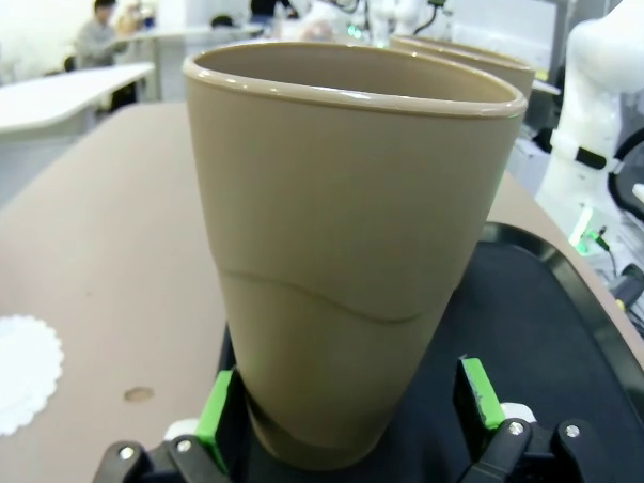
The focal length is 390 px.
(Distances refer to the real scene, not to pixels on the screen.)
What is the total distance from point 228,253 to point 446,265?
51 mm

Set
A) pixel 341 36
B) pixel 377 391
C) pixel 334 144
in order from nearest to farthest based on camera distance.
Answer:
pixel 334 144 < pixel 377 391 < pixel 341 36

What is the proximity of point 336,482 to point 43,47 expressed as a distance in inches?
209.27

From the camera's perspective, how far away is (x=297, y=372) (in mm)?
104

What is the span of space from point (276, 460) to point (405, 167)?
14.9 cm

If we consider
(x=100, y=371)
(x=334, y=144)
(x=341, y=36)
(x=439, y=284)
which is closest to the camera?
(x=334, y=144)

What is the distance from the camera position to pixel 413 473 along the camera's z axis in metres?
0.155

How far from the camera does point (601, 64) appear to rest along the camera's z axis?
1.366ft

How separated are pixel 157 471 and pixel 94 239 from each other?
26.0cm

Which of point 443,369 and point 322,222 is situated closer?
point 322,222

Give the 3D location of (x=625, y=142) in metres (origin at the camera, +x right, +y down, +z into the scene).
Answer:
(0.480, -0.158, 0.472)

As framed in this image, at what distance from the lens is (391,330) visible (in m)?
0.095

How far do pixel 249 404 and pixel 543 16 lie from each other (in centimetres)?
205.9

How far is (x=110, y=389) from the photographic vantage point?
0.583ft

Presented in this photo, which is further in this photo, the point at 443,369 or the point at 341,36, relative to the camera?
the point at 341,36

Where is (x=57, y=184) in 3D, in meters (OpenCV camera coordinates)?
(-0.297, -0.065, 0.367)

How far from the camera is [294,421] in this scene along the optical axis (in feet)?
0.403

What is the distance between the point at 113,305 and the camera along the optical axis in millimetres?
230

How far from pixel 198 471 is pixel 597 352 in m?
0.262

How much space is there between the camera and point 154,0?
2941mm

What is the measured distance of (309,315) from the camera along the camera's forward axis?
8.9 cm

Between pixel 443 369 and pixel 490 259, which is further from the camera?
pixel 490 259

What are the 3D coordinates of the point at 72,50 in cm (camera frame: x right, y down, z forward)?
(-218.6, -169.0, 265.4)
